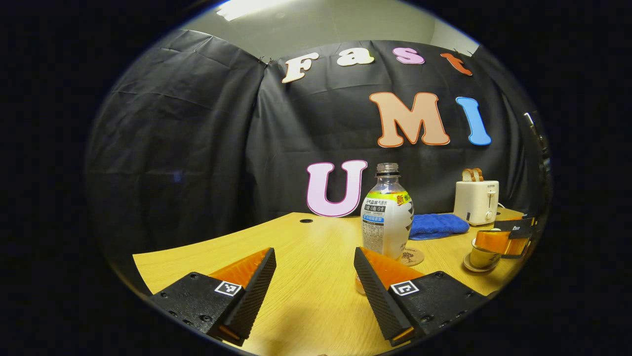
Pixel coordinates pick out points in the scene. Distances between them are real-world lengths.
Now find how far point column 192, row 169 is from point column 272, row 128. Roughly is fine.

59 cm

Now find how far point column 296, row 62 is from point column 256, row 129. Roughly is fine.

74 cm

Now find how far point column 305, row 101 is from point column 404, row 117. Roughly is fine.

62 cm

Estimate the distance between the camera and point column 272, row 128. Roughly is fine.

97 cm

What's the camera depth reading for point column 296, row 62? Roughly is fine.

94 cm

